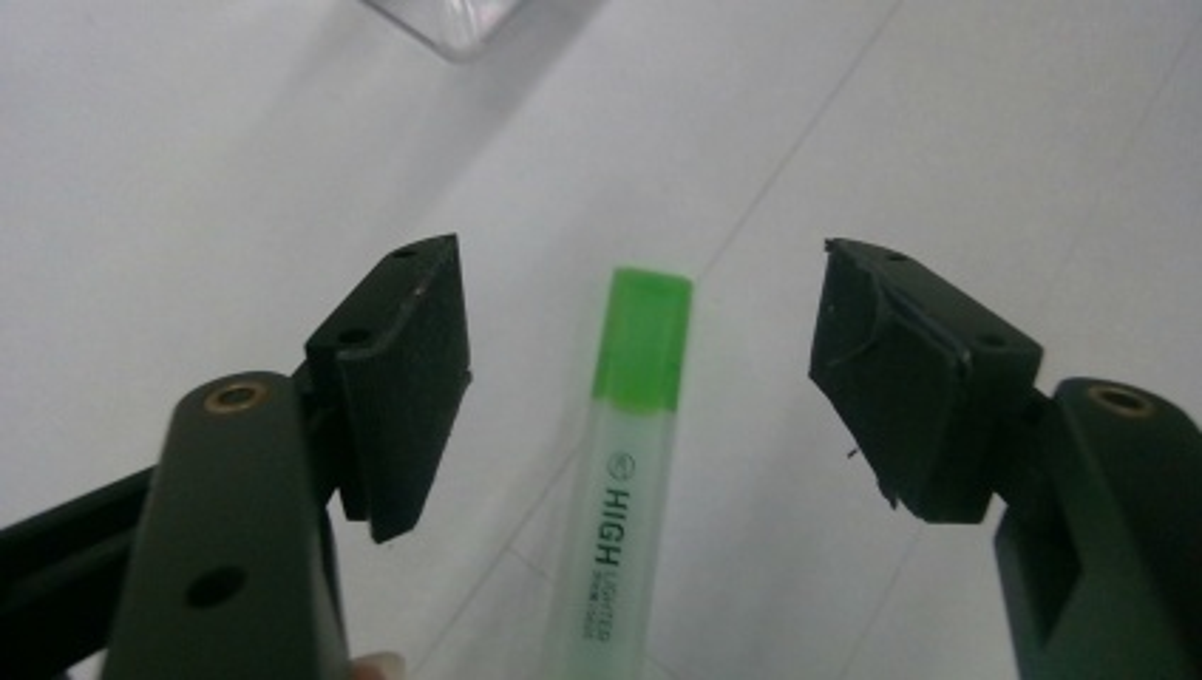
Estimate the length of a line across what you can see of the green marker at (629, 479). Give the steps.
Real span ≈ 2.4 cm
Edges: (578, 472), (665, 485)
Apparent span = √((665 - 578)² + (485 - 472)²) = 88 px
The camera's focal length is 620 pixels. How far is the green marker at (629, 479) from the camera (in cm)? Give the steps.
Distance from the camera = focal length · real span / apparent span = 620 · 2.4 / 88 = 16.9 cm
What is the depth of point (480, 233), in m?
0.20
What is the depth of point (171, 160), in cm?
19.9
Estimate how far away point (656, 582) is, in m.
0.17
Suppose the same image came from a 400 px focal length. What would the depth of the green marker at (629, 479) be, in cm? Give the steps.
Distance from the camera = focal length · real span / apparent span = 400 · 2.4 / 88 = 10.9 cm
